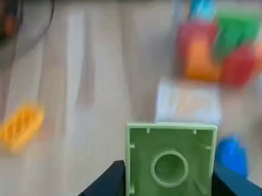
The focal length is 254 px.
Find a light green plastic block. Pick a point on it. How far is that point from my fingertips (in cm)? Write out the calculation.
Where the fingertips would meet: pixel (169, 174), depth ~ 10.9 cm
Light green plastic block: pixel (169, 168), depth ~ 9.2 cm
Ahead = object depth - fingertip depth = 9.2 - 10.9 = -1.7 cm
Right of the fingertips ~ -0.1 cm
Down from the fingertips ~ -0.5 cm
Straight-line distance = sqrt(ahead**2 + right**2 + down**2) = sqrt((-1.7)**2 + (-0.1)**2 + (-0.5)**2) = 1.8 cm
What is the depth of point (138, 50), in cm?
45.2
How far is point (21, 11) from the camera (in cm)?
43.0
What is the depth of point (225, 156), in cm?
31.4
